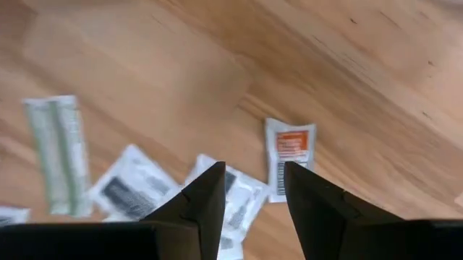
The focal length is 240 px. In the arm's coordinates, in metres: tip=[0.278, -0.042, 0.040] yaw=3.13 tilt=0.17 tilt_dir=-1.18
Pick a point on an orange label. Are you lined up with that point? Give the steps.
Orange label: pixel (291, 152)
Spot straight below the gripper: (255, 143)
Offset right in the image: about 0.025 m
Offset up in the image: about -0.007 m
Image right, in the arm's axes = (cos(yaw), sin(yaw)) = (cos(3.13), sin(3.13)) = (-1.000, 0.012)
Image up, in the arm's axes = (-sin(yaw), cos(yaw)) = (-0.012, -1.000)
Move = offset right * image right + offset up * image up = 0.025 * (-1.000, 0.012) + (-0.007) * (-0.012, -1.000) = (-0.025, 0.007) m
Target = tip + move = (0.278, -0.042) + (-0.025, 0.007) = (0.253, -0.035) m
Length of the move = sqrt((-0.025)^2 + 0.007^2) = 0.026 m
Lined up (within 0.02 m)? 0.026 >= 0.02, so no
